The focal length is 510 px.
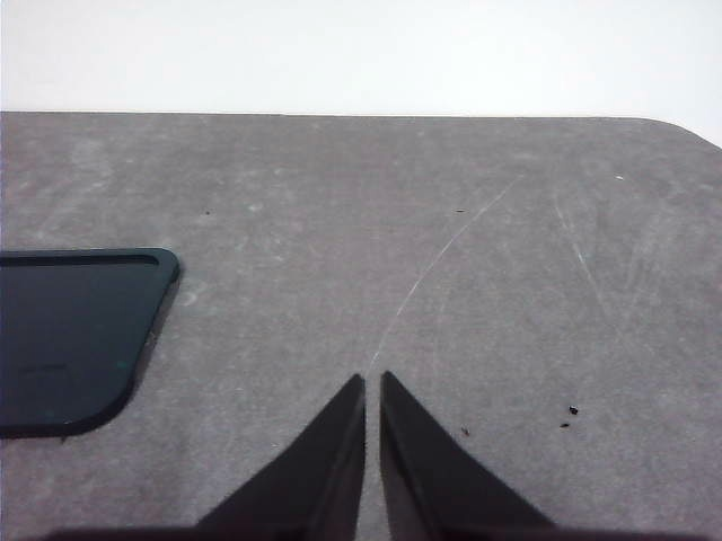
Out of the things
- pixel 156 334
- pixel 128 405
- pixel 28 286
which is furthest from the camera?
pixel 28 286

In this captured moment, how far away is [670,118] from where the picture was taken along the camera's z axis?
28.57 inches

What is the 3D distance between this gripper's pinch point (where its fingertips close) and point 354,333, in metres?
0.198

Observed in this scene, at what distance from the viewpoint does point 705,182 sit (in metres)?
0.551

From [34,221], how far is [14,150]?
7.27 inches

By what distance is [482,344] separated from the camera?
31.6 centimetres

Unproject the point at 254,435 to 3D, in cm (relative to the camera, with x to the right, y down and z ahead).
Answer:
(-5.7, 8.3, 25.3)

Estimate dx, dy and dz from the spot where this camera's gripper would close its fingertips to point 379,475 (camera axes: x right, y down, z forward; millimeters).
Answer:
(3, 66, 114)

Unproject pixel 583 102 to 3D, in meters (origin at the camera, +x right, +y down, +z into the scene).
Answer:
(0.295, -0.231, 0.705)

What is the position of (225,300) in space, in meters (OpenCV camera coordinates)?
(-0.098, 0.021, 0.344)

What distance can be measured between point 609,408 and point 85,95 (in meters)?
0.691

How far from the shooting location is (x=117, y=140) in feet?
1.909

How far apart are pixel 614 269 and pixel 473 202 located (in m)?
0.143

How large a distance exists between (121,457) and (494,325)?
22.5 centimetres

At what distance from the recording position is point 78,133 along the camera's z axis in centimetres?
59.4

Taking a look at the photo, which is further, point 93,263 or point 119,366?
point 93,263

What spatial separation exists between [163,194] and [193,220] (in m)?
0.062

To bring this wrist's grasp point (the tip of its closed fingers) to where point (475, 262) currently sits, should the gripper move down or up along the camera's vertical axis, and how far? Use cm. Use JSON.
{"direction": "up", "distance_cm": 3.5}

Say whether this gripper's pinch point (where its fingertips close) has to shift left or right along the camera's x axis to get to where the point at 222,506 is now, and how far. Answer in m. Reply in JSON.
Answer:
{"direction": "left", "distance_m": 0.022}

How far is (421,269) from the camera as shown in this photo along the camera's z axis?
384 mm

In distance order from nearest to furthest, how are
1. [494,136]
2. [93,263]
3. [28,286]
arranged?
[28,286] < [93,263] < [494,136]

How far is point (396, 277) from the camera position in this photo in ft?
1.227

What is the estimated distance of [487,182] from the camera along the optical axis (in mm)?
528

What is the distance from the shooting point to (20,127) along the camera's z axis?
604mm

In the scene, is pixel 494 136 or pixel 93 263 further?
pixel 494 136

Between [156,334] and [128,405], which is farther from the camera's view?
[156,334]

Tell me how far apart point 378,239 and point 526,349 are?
15.7 centimetres
